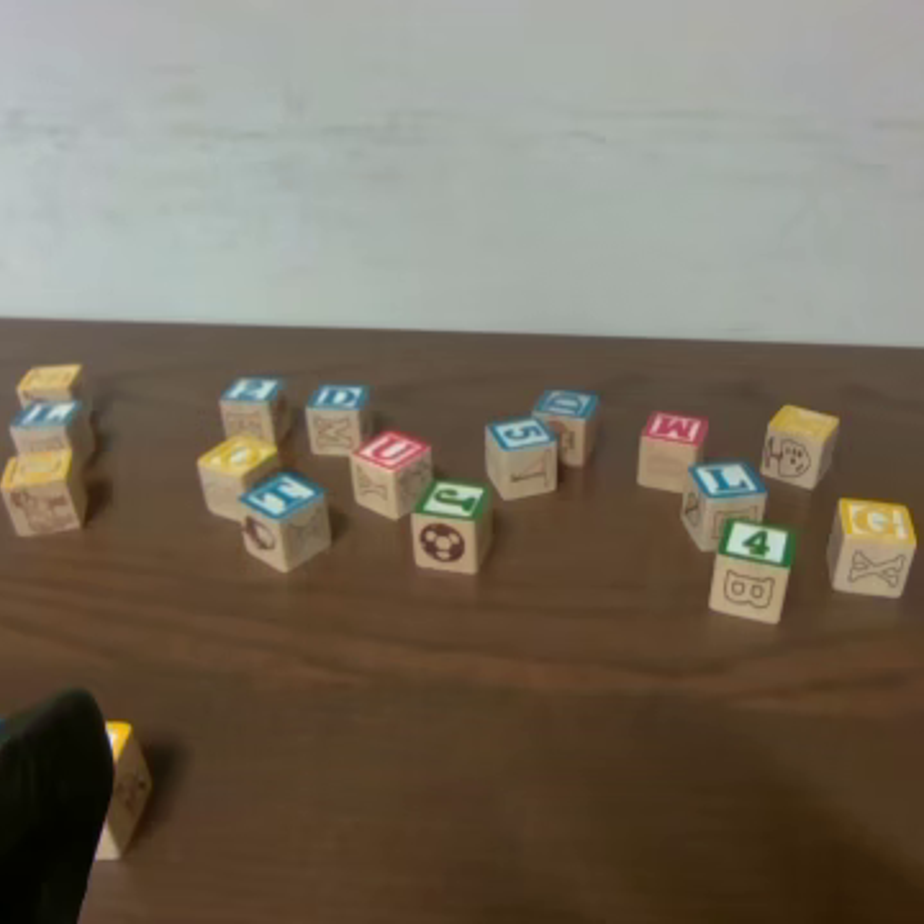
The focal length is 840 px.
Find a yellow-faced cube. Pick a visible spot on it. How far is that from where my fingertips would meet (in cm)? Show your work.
Where the fingertips would meet: pixel (512, 763), depth ≈ 9.5 cm
Yellow-faced cube: pixel (799, 440), depth ≈ 43.9 cm
Forward = object depth - fingertip depth = 43.9 - 9.5 = 34.4 cm
Right of the fingertips ≈ 15.1 cm
Down from the fingertips ≈ -4.4 cm
Straight-line distance = √(forward² + right² + down²) = √(34.4² + 15.1² + (-4.4)²) = 37.8 cm
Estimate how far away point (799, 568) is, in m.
0.387
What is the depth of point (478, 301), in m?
0.622
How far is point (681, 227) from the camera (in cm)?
58.3
